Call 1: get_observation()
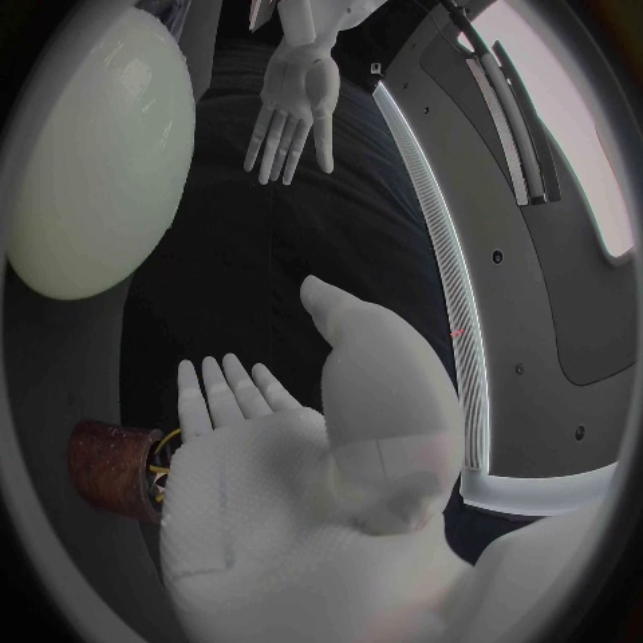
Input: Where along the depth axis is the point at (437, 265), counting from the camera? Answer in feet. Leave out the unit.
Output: 4
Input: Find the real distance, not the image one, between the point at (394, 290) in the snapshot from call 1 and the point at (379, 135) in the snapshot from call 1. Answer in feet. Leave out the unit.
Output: 5
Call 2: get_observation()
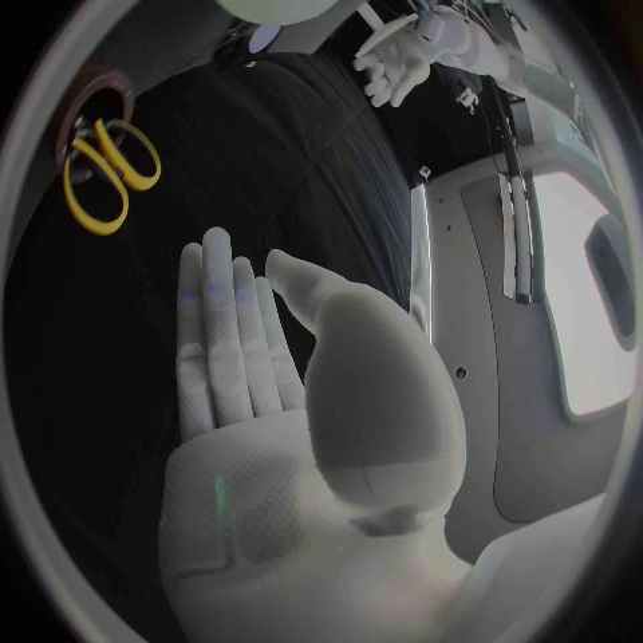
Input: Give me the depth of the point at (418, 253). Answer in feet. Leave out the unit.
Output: 6
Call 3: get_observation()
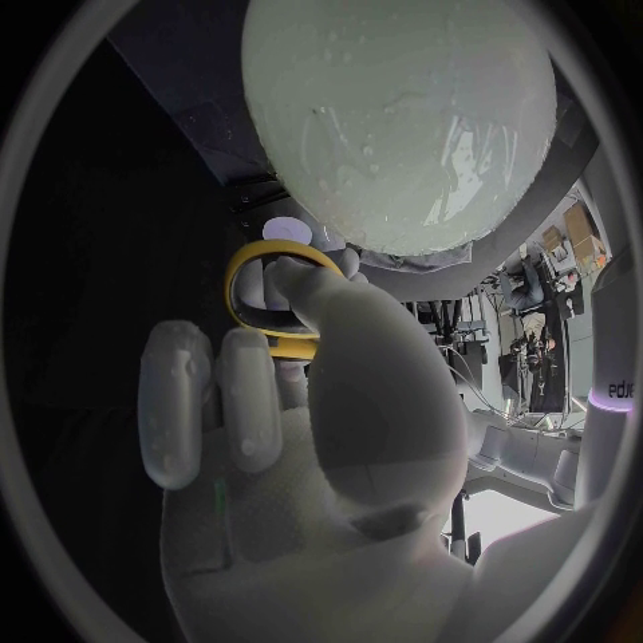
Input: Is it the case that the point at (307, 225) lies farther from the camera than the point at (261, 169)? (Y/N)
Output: Y.
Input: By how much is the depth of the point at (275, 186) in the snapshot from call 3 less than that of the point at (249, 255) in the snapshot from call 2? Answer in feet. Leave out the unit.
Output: 1
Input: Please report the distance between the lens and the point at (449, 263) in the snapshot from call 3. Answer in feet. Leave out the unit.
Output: 1
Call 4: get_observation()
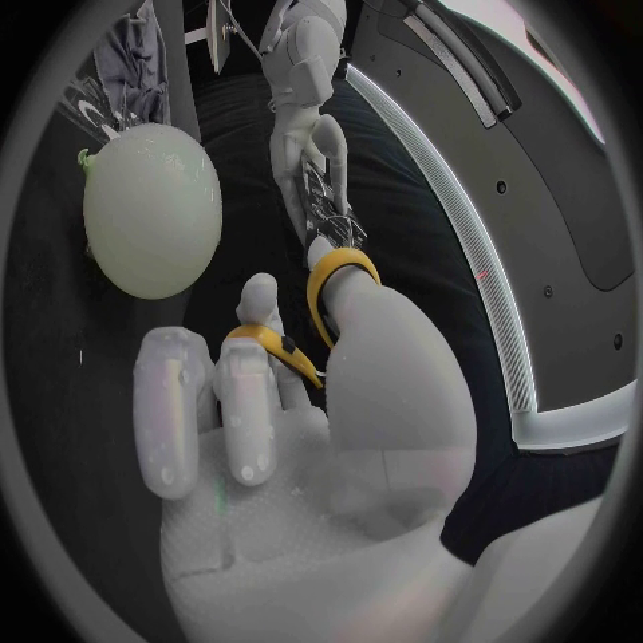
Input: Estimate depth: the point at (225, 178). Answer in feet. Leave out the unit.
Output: 3
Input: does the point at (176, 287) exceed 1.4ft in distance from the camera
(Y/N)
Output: N.
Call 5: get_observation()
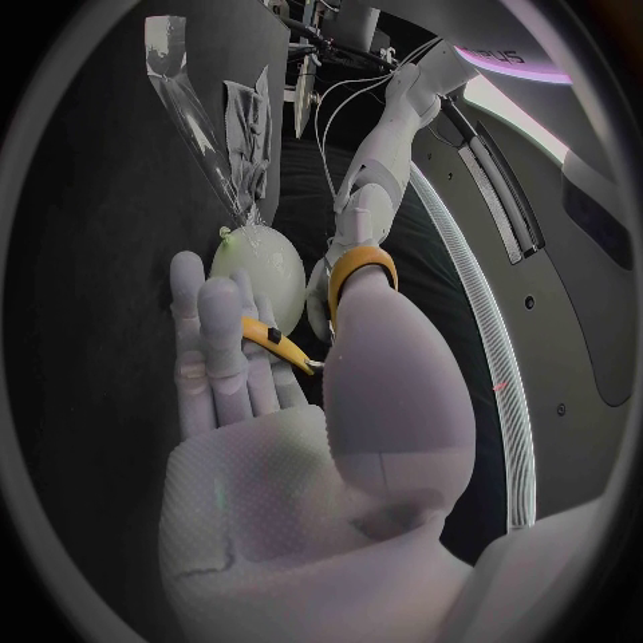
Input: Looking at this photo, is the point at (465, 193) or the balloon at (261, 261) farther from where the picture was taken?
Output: point at (465, 193)
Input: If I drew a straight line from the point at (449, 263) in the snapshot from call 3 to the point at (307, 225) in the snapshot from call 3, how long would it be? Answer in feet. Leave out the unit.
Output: 1
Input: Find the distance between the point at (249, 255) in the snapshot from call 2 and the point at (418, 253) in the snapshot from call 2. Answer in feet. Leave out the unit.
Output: 6
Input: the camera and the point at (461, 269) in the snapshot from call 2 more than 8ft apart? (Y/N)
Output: N.
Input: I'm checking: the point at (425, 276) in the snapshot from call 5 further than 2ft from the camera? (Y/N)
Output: Y.
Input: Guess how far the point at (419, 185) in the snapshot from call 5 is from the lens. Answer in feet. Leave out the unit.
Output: 6
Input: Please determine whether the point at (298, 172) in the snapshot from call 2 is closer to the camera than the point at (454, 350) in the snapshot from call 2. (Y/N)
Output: Y.
